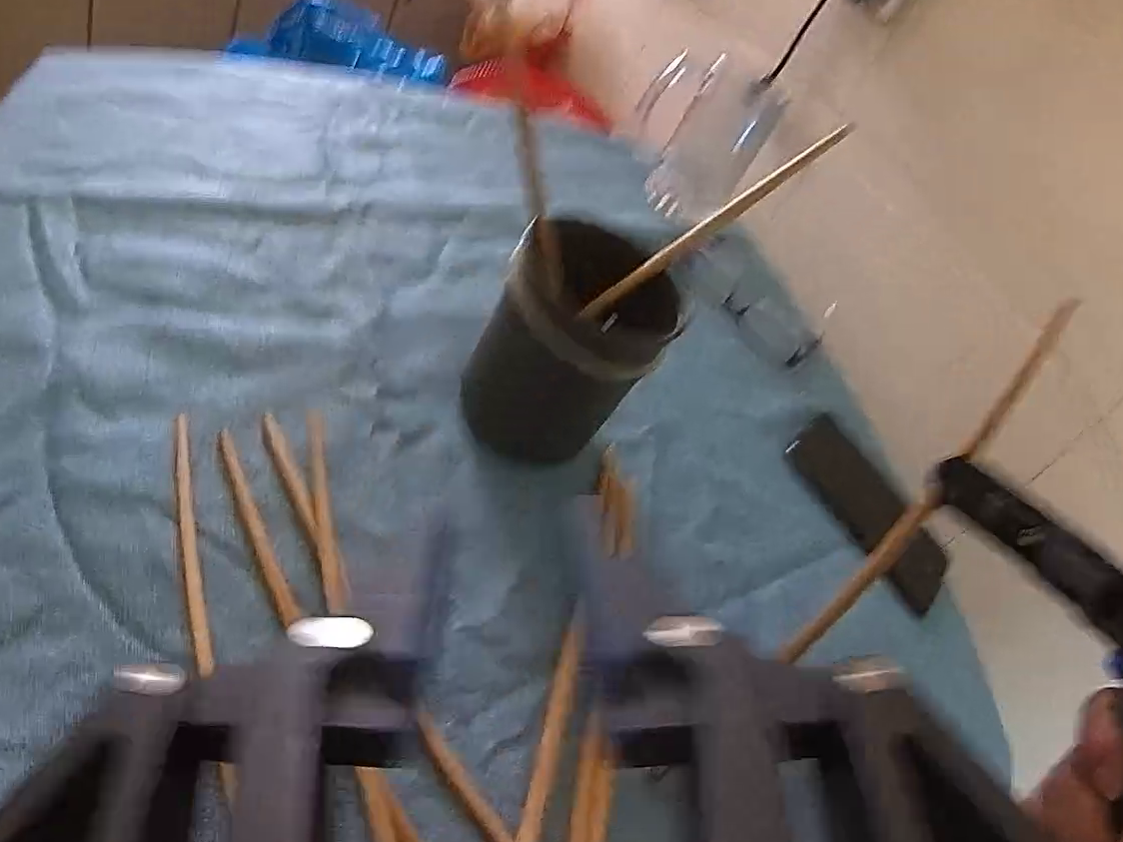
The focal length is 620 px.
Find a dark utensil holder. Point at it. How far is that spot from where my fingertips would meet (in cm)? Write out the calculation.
Where the fingertips would meet: at (508, 515), depth ≈ 13.1 cm
Dark utensil holder: at (544, 377), depth ≈ 26.5 cm
Ahead = object depth - fingertip depth = 26.5 - 13.1 = 13.4 cm
Right of the fingertips ≈ 1.5 cm
Down from the fingertips ≈ -2.6 cm
Total distance = √(ahead² + right² + down²) = √(13.4² + 1.5² + (-2.6)²) = 13.7 cm
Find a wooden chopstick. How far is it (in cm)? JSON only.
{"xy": [200, 633], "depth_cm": 18.8}
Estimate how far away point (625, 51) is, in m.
1.007
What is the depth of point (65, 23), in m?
0.984
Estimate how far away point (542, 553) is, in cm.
27.4
